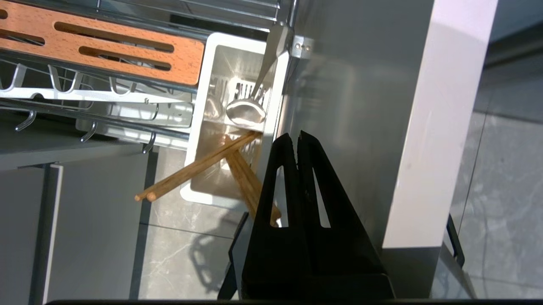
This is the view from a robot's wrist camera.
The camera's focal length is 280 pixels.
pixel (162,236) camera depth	0.870 m
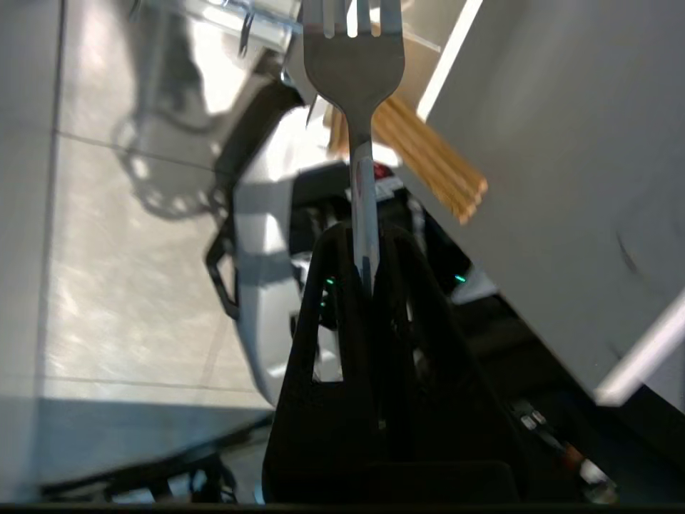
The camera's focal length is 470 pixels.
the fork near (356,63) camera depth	0.126 m
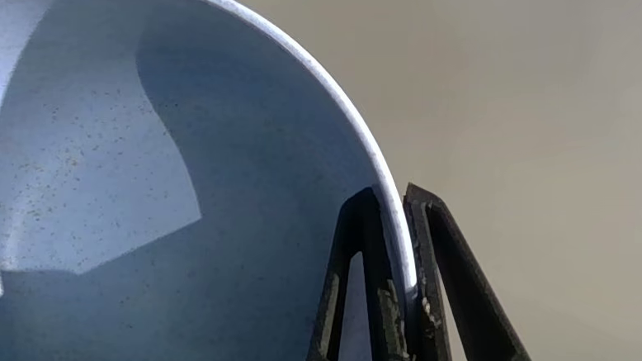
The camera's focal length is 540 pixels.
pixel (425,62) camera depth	0.204 m
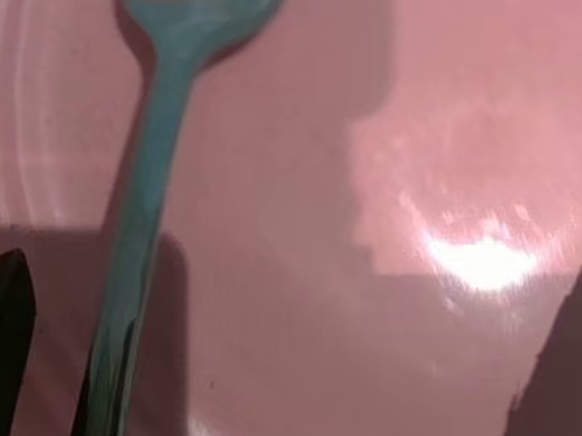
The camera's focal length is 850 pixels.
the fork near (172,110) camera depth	0.129 m
